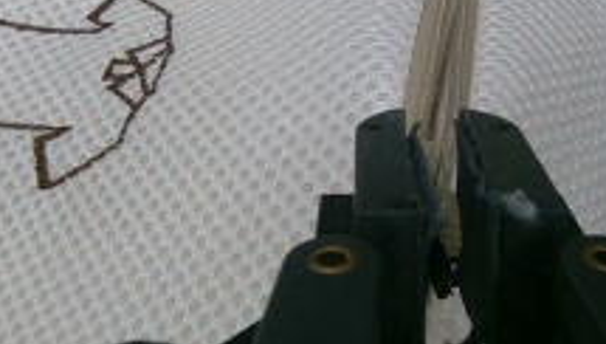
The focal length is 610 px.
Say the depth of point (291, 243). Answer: Somewhere near 15.9 centimetres.
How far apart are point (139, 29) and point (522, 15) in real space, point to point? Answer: Best guess: 11.6 centimetres.
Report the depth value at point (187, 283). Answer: It's about 15.8 centimetres away.
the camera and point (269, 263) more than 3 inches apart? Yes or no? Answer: Yes.
